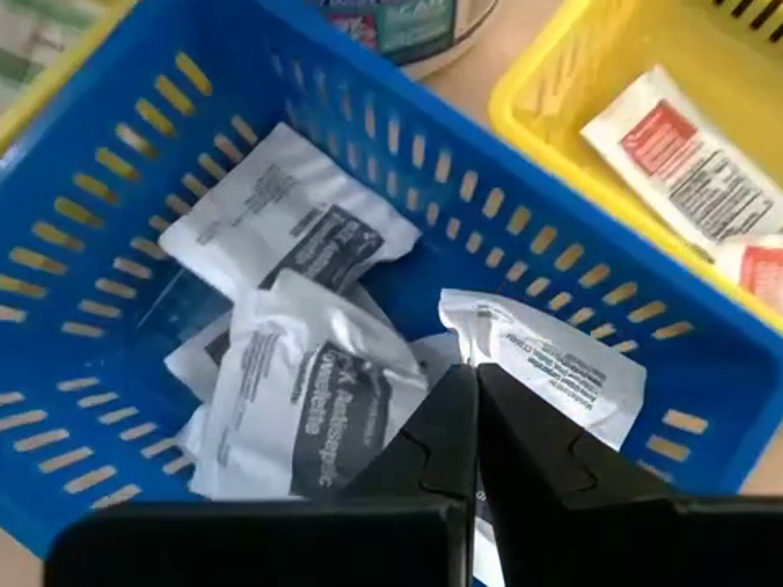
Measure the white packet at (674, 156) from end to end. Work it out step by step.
Physical span ~ 5.8 cm
Edge pixels: (617, 98), (751, 233)
Apparent span = sqrt((751 - 617)**2 + (233 - 98)**2) = 190 px
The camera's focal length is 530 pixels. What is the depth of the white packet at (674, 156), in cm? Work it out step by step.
Distance from the camera = focal length * physical span / apparent span = 530 * 5.8 / 190 = 16.2 cm
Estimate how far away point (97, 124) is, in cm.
11.3
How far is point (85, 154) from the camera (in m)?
0.114
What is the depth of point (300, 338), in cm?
12.4
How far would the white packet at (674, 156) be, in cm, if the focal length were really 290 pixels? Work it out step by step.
Distance from the camera = focal length * physical span / apparent span = 290 * 5.8 / 190 = 8.9 cm
